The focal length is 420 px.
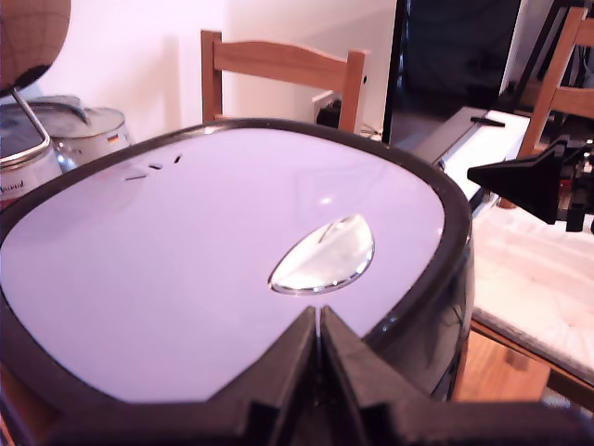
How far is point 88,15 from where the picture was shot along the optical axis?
0.682m

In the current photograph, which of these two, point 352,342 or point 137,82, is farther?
point 137,82

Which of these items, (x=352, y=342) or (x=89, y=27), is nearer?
(x=352, y=342)

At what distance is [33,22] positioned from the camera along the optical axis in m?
0.582

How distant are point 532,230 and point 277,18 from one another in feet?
2.619

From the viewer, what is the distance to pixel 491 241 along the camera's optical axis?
0.967m

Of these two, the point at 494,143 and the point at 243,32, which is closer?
the point at 243,32

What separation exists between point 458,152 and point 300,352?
154.9cm

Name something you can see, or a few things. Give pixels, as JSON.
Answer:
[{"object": "dark screen", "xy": [454, 56]}, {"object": "lid", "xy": [223, 260]}, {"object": "oval silver button", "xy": [323, 256]}]

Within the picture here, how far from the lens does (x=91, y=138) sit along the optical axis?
0.520 meters

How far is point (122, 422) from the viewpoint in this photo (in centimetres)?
5.6

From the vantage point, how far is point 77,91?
70.9 cm

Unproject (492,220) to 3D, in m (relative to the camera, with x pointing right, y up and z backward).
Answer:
(0.468, 0.003, -1.032)

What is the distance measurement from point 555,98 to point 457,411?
1078 mm

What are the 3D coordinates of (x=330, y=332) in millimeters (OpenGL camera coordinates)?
(8, -29, -110)

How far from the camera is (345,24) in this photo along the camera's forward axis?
128.6 centimetres

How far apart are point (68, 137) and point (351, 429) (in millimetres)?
538

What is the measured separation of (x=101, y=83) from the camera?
29.01 inches
